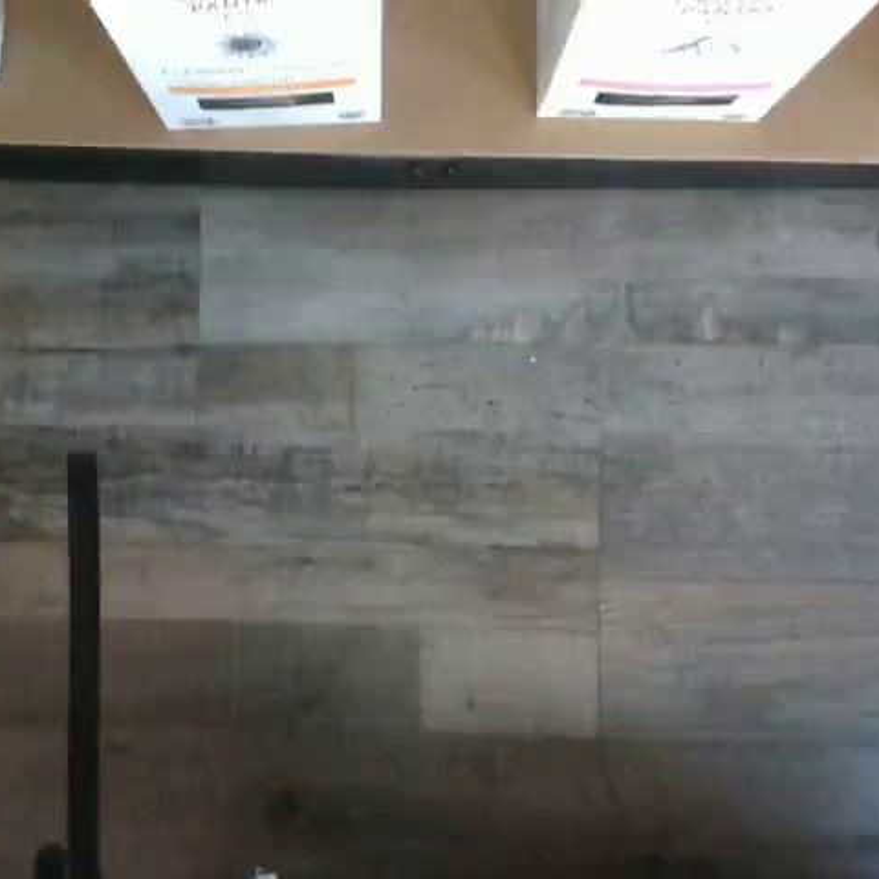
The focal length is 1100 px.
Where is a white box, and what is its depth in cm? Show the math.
Position in the image: (215, 63)
Endpoints: (129, 65), (381, 65)
Span in pixels = 381 − 129 = 252 px
True span ≈ 12.0 cm
Distance from the camera = focal length × true span ÷ span in pixels = 1100 × 12.0 ÷ 252 = 52.4 cm
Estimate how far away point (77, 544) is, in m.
0.69
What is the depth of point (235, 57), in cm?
51.5
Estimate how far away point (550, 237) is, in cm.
68.2
